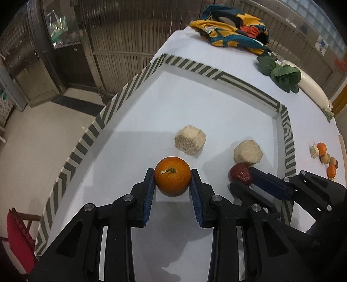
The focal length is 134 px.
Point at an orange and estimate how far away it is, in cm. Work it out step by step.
Location: (172, 178)
Edges: (153, 176), (191, 176)
Size in pixels = 191 − 153 = 38 px
Physical size ≈ 3.1 cm
Distance = focal length × physical size ÷ size in pixels = 134 × 3.1 ÷ 38 = 10.9 cm
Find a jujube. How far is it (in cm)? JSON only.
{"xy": [240, 174], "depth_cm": 11.8}
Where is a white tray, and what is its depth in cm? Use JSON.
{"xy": [121, 102], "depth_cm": 14.2}
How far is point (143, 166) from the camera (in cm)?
13.3
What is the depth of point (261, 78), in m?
0.245
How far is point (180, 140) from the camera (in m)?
0.133
